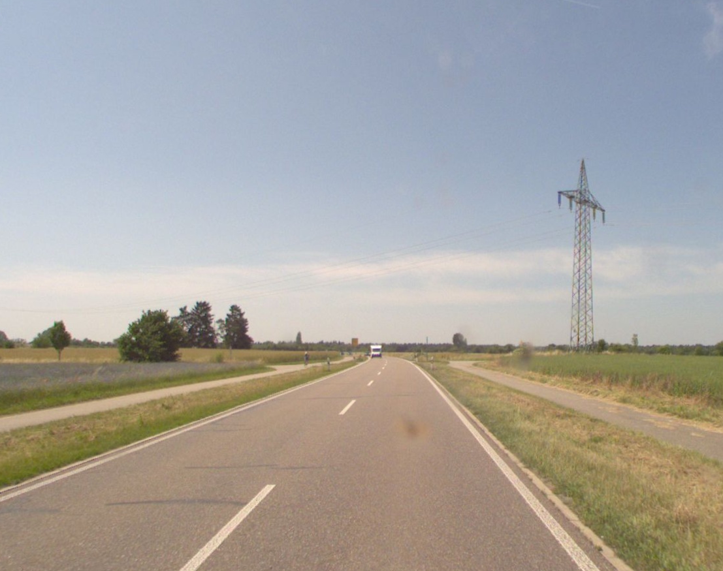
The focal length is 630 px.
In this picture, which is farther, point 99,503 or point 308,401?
point 308,401

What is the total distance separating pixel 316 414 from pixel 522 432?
19.6 feet

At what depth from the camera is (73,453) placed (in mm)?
9454

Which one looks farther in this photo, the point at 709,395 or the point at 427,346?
the point at 427,346

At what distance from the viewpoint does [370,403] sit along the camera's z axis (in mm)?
17435

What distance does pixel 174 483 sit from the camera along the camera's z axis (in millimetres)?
7300

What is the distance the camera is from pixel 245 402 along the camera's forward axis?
1888 cm

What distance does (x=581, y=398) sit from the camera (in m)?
21.1

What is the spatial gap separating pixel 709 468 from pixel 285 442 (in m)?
6.36

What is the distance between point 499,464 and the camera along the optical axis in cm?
793

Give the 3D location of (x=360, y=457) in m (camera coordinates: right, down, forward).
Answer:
(0.00, 2.42, 8.83)

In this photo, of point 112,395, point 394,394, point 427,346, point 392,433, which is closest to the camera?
point 392,433

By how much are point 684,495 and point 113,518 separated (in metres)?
5.37

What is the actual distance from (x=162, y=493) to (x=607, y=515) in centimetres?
458

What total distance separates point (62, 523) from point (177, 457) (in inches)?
140

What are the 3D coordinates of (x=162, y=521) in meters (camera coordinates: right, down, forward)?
(-1.78, 2.12, 5.67)

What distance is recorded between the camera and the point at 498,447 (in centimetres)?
927

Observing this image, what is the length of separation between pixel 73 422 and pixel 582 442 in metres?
11.6

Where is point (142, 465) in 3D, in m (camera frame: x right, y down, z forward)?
(-2.97, 2.45, 8.68)

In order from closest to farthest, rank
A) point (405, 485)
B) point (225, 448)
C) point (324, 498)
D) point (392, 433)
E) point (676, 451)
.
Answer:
point (324, 498), point (405, 485), point (676, 451), point (225, 448), point (392, 433)

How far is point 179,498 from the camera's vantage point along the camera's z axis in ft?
21.4

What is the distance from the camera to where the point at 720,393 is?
17.2 metres

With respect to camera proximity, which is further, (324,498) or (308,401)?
(308,401)
